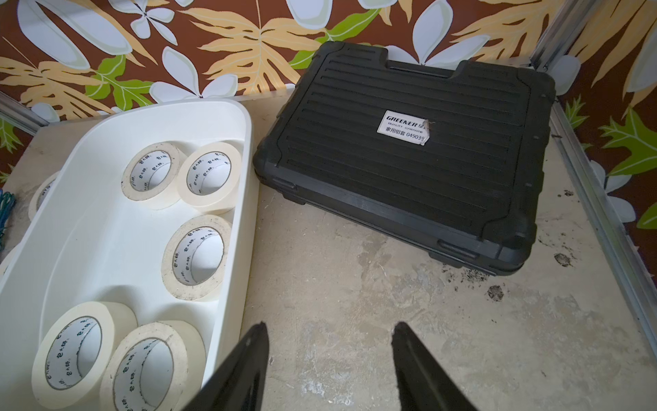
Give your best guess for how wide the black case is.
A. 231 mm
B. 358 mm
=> B
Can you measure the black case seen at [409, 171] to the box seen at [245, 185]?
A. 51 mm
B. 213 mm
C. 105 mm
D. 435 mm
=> B
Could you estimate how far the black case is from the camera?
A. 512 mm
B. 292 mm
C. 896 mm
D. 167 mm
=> B
